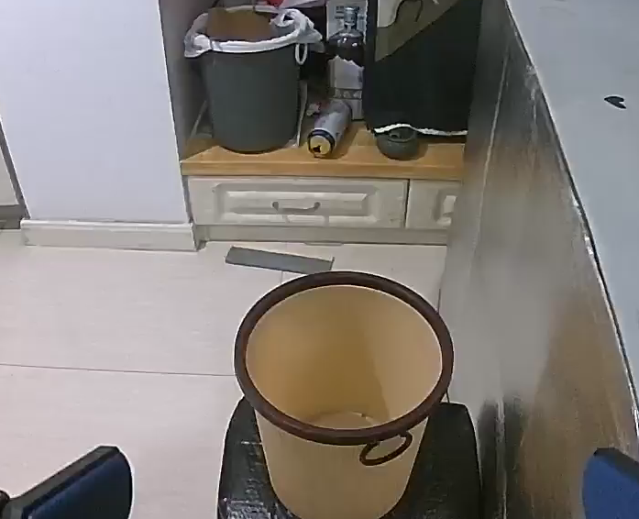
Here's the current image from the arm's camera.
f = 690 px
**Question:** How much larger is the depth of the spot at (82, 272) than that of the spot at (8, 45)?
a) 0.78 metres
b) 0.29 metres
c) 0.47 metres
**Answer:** b

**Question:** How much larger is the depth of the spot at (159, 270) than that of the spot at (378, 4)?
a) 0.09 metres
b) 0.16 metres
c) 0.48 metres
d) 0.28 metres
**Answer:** d

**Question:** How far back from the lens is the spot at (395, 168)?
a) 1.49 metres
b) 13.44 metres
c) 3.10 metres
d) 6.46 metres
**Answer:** a

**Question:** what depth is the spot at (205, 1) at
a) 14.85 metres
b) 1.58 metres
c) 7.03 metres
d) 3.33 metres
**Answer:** b

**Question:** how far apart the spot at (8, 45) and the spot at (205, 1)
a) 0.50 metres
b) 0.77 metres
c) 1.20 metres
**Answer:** a

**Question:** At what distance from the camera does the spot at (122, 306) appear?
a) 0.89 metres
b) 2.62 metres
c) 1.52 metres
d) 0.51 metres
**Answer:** c

